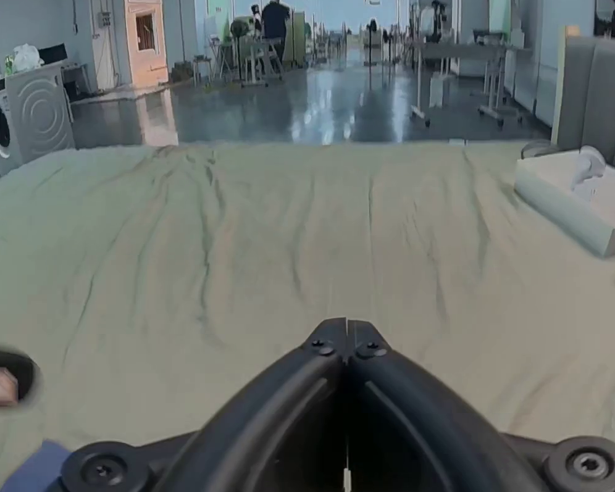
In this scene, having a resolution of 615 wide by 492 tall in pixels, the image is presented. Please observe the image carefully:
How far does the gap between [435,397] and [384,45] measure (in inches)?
277.95

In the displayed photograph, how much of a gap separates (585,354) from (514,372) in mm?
102

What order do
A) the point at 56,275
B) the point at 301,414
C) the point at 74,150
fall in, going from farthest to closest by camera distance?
the point at 74,150
the point at 56,275
the point at 301,414

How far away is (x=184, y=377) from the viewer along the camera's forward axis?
14.85 inches

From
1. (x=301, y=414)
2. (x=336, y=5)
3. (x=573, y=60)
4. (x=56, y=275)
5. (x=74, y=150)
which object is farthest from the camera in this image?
(x=336, y=5)

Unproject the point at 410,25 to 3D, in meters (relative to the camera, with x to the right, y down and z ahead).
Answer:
(1.920, -4.135, 5.550)

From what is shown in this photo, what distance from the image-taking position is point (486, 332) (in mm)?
393

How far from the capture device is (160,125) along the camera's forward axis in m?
3.634

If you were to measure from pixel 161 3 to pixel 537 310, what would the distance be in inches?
319.28

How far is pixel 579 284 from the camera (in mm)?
422

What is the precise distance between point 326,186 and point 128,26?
8.025 meters

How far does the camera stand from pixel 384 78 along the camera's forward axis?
5.076 m

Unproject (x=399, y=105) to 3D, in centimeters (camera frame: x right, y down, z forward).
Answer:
(102.8, -155.8, 361.0)

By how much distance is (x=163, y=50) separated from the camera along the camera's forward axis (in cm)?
635.8

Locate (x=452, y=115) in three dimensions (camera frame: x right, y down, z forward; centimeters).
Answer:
(147.1, -129.2, 316.9)

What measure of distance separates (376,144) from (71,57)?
802.3 centimetres

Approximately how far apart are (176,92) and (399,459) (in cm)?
634.2

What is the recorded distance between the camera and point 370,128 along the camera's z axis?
292.8 centimetres

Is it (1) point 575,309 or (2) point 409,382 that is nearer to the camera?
(2) point 409,382

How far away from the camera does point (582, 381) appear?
301 mm

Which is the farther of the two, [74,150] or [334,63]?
[334,63]

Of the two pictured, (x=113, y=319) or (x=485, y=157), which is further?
(x=485, y=157)

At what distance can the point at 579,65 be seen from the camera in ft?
2.244
